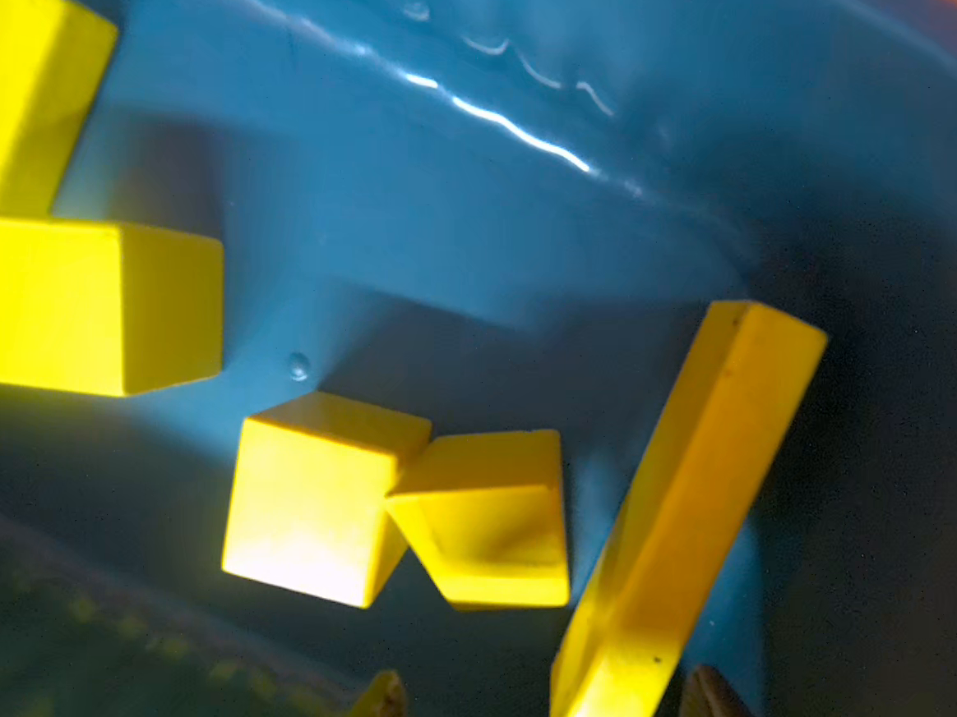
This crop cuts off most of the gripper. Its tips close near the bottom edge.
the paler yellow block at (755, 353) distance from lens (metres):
0.094
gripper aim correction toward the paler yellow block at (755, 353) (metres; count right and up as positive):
(+0.034, +0.050)
